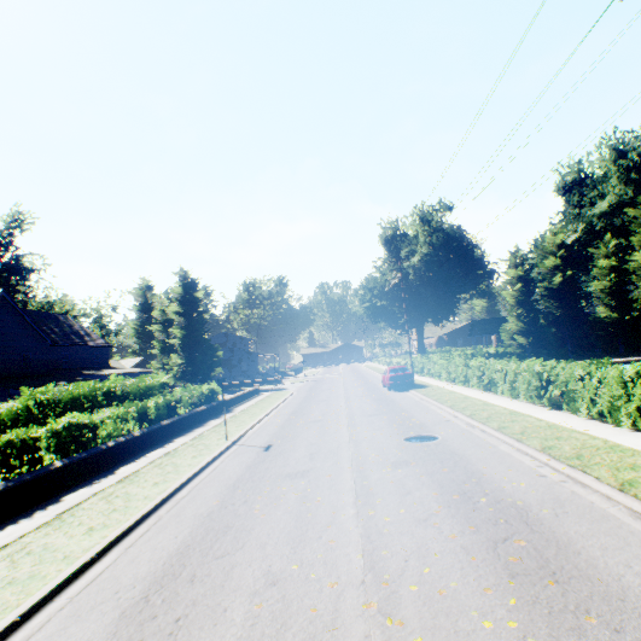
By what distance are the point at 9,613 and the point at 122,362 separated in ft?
278

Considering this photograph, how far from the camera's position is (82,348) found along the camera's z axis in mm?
43523

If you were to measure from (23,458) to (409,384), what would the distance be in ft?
69.5

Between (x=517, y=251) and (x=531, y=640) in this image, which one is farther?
(x=517, y=251)

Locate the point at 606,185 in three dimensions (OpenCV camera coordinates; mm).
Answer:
(35244, -16478, 46415)

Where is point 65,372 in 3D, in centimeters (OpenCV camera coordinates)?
(-2418, 509, 3793)

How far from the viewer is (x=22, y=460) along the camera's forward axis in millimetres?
10385

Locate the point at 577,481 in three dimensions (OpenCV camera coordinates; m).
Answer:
(5.08, 3.18, 7.26)

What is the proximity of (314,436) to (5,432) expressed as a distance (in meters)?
16.5

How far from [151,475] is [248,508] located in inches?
183

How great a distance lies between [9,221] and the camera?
50.7 m

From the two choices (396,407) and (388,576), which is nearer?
(388,576)

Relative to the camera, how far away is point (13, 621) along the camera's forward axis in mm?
4854

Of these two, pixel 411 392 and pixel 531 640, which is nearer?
pixel 531 640

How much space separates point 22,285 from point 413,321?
5087 centimetres

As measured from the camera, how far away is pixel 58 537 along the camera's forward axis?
24.0ft

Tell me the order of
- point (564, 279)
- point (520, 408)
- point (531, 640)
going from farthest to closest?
point (564, 279) > point (520, 408) > point (531, 640)

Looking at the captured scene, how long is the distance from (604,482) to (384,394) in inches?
746

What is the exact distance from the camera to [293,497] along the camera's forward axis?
26.8ft

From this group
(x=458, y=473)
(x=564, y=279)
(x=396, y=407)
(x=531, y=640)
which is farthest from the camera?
(x=564, y=279)

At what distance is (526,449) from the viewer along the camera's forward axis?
932 centimetres

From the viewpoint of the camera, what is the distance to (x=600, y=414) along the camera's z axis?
12.5 m

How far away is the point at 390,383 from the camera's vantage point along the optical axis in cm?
2639
